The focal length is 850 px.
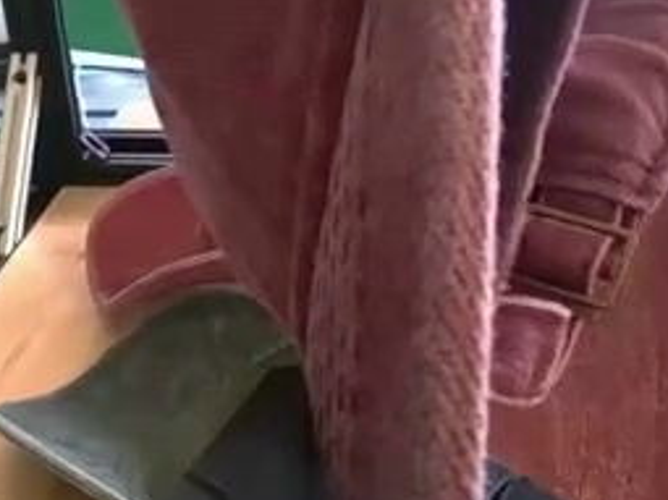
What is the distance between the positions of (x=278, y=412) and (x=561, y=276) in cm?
9.8

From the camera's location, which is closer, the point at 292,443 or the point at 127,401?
the point at 292,443

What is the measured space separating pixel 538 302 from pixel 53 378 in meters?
0.348

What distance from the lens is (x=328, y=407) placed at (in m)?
0.082

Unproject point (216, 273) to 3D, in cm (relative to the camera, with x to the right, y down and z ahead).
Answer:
(-6.6, 1.3, 46.5)

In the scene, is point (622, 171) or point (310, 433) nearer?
point (310, 433)

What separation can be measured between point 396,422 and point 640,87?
0.124 m

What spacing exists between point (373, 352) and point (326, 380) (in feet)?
0.035

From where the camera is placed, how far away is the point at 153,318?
0.469 meters

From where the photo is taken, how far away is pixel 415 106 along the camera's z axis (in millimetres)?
75

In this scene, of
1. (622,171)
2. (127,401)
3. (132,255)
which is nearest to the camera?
(622,171)

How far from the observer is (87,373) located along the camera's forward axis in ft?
1.471

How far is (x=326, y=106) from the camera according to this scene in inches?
3.68

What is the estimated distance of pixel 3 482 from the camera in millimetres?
384

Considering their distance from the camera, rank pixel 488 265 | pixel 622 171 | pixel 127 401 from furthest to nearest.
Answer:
pixel 127 401, pixel 622 171, pixel 488 265

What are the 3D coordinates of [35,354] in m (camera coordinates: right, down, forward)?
(-0.172, 0.060, 0.473)

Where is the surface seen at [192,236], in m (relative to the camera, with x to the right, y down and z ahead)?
(-0.091, -0.008, 0.537)

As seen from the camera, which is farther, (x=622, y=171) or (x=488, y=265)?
(x=622, y=171)

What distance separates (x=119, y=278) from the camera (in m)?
0.514

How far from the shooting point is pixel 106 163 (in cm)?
66.0

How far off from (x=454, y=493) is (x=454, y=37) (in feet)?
0.126

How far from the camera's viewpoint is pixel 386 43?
0.254ft
